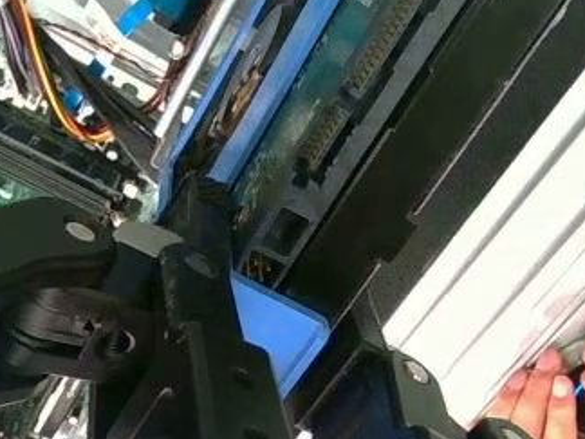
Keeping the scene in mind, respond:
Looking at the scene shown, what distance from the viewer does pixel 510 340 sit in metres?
0.485

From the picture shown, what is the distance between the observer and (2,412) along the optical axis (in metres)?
0.453

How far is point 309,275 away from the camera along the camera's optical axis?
0.134 m

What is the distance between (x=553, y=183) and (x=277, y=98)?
33.2 centimetres

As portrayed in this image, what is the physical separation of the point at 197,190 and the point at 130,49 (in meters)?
0.197

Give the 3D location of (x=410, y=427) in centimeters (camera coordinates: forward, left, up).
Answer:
(10.8, -1.8, -3.1)

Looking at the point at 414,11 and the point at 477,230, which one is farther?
the point at 477,230

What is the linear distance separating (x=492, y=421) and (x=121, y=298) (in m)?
0.068

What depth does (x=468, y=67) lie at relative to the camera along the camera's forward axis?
120 mm

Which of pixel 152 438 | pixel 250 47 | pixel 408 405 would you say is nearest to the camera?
pixel 152 438

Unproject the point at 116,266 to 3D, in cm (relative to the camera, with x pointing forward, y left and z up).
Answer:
(11.8, 2.9, -0.8)

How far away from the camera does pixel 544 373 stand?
0.476m

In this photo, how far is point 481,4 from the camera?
11.6 cm

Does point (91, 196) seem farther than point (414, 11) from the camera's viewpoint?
Yes

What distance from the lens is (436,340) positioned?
1.574 feet

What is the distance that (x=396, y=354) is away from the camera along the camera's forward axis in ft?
0.426

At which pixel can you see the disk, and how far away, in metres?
(358, 98), 0.123 metres

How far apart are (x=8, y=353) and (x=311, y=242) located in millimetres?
57
